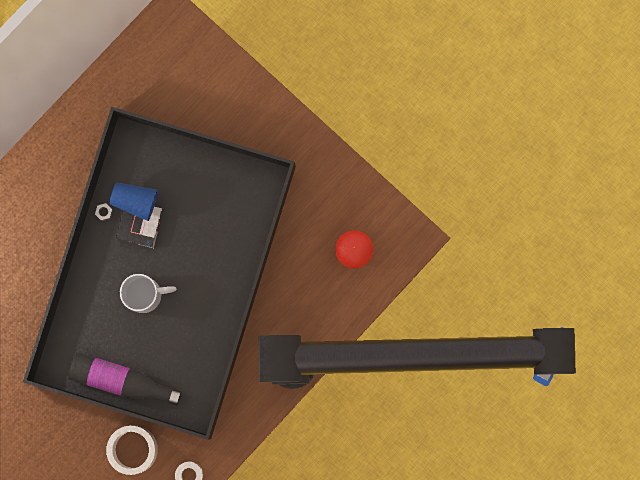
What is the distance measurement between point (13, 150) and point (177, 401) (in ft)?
2.113

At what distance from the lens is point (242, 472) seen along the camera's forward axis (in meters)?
4.139

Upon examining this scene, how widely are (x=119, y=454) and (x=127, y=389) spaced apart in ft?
0.490

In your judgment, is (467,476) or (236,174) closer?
(236,174)

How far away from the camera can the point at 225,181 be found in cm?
346.6

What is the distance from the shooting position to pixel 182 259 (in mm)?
3451

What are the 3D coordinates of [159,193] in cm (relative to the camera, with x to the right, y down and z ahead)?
(-34.0, -9.9, 346.6)

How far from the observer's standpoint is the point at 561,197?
4.192 m

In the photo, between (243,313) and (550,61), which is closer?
(243,313)

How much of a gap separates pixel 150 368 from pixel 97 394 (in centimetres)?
12.3

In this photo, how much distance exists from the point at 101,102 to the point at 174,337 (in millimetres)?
526

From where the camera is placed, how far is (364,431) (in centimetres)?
414.3

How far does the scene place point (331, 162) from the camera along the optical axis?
136.54 inches

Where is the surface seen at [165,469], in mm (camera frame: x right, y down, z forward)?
(-322, 479, 3411)

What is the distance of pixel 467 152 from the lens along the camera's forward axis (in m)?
4.208

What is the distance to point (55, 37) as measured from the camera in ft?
10.389
